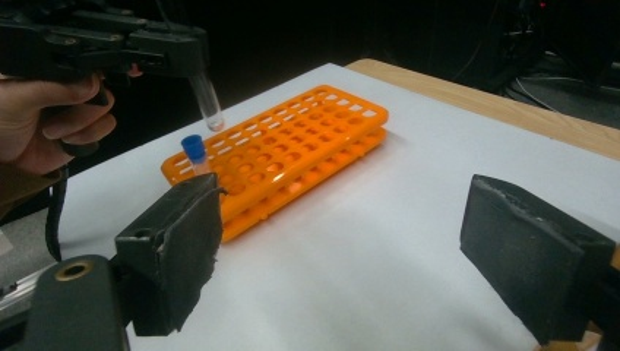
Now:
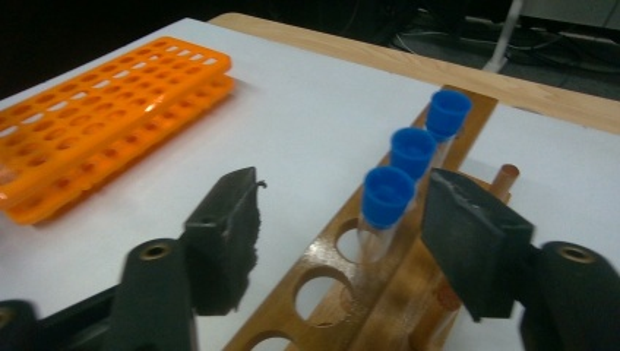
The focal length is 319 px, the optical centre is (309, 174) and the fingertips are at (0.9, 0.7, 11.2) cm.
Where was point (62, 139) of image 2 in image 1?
[251, 174]
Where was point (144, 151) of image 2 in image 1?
[307, 190]
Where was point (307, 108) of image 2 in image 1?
[459, 167]
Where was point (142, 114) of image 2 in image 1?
[314, 159]
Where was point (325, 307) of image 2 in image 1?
out of view
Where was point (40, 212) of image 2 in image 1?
[229, 234]
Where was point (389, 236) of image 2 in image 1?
out of view
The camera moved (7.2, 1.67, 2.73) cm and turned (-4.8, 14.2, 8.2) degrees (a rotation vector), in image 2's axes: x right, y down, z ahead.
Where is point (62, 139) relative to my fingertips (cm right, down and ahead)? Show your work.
In image 1: (251, 174)
Lens distortion: small
Without the rotation = (251, 174) rotated by (4.8, -14.2, -8.2) degrees = (162, 161)
Parallax in x = 162 - 62 = 100 px
Pixels from centre = 162 - 309 = -147 px
Depth = (focal length * move right - pixels from centre * move ahead) / parallax = (319 * 7.2 - (-147) * 2.73) / 100 = (2296.8 - (-401.31)) / 100 = 2698.11 / 100 = 27.0 cm
Right of the camera: about -21.2 cm
Down from the camera: about -3.0 cm
Offset = (right, down, depth) - fingertips = (-21.2, -3.0, 27.0) - (0.9, 0.7, 11.2) = (-22.1, -3.7, 15.8) cm
Would closing now pinch that exact spot? no
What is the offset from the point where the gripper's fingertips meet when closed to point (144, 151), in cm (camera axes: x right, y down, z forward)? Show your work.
In image 1: (307, 190)
Lens distortion: small
Without the rotation = (307, 190) rotated by (4.8, -14.2, -8.2) degrees = (227, 169)
Parallax in x = 227 - 144 = 83 px
Pixels from centre = 227 - 309 = -82 px
Depth = (focal length * move right - pixels from centre * move ahead) / parallax = (319 * 7.2 - (-82) * 2.73) / 83 = (2296.8 - (-223.86)) / 83 = 2520.66 / 83 = 30.4 cm
Right of the camera: about -15.9 cm
Down from the camera: about -2.3 cm
Offset = (right, down, depth) - fingertips = (-15.9, -2.3, 30.4) - (0.9, 0.7, 11.2) = (-16.8, -3.0, 19.2) cm
Would closing now pinch that exact spot? no
